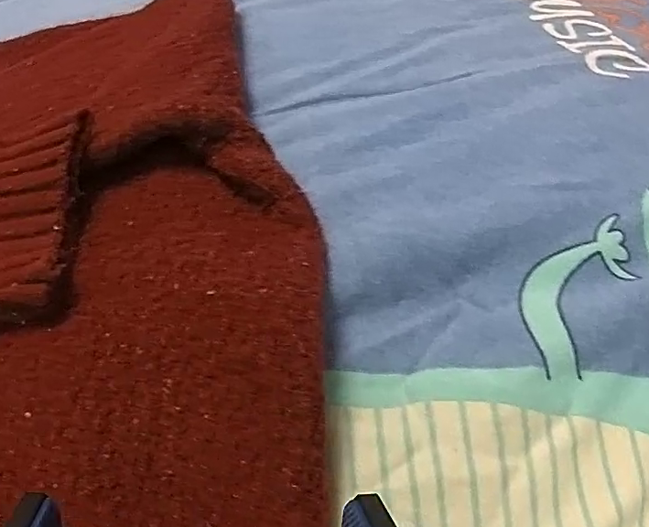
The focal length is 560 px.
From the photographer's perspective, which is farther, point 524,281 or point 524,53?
point 524,53

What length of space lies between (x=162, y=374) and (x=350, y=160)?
12.3 cm

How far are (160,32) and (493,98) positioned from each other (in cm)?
17.6

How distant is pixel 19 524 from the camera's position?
85 mm

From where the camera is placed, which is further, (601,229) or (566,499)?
(601,229)

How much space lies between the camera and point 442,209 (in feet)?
0.714

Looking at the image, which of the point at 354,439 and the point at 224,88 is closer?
the point at 354,439

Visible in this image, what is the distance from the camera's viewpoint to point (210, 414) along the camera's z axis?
0.157 m

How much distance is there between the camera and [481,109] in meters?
0.258

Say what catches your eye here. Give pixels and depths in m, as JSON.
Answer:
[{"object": "blue dinosaur bedsheet", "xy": [537, 94], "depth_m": 0.263}, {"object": "dark red knit sweater", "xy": [51, 386], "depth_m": 0.166}]

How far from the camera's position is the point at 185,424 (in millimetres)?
158

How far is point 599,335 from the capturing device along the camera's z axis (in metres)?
0.178

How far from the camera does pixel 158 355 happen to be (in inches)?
6.74

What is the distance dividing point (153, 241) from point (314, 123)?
0.331ft

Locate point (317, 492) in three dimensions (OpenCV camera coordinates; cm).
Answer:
(-0.1, 5.8, 13.6)

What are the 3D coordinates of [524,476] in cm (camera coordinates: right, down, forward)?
(6.2, 5.9, 15.3)

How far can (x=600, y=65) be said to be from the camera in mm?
281

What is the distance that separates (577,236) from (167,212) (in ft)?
0.517
